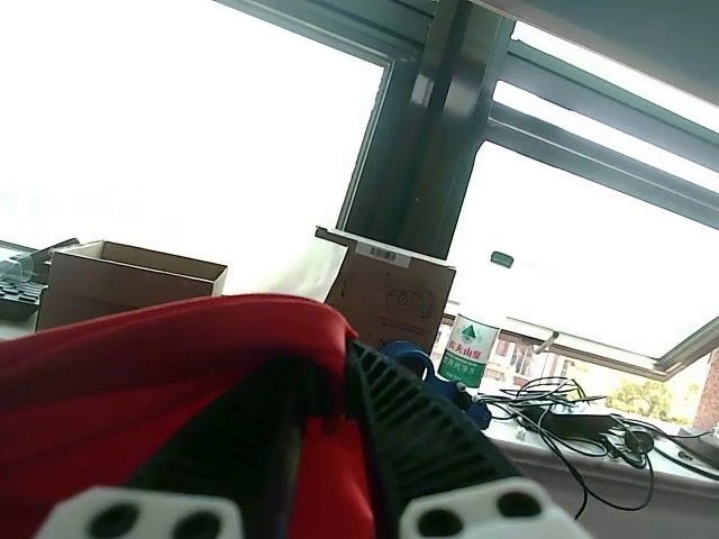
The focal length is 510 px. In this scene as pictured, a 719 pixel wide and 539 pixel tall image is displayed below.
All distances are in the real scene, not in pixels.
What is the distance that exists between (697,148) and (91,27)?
0.987 meters

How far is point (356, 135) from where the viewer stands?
85.4 centimetres

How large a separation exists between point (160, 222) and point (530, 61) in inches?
25.64

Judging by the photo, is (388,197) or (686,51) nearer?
(686,51)

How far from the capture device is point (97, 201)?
83.0 centimetres

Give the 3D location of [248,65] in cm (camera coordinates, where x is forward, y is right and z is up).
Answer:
(81.6, -16.9, 31.6)

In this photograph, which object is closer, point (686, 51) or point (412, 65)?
point (686, 51)

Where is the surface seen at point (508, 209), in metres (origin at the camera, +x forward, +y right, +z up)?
(0.889, 0.267, 0.095)

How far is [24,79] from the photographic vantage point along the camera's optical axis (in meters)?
0.786

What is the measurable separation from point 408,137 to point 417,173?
0.056m

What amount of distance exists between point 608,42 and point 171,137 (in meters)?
0.633

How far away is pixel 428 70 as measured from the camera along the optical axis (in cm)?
76.6

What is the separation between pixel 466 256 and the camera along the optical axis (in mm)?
900

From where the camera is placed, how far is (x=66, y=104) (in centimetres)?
80.0

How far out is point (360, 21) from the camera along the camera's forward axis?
0.793 metres

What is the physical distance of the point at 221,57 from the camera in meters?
0.809
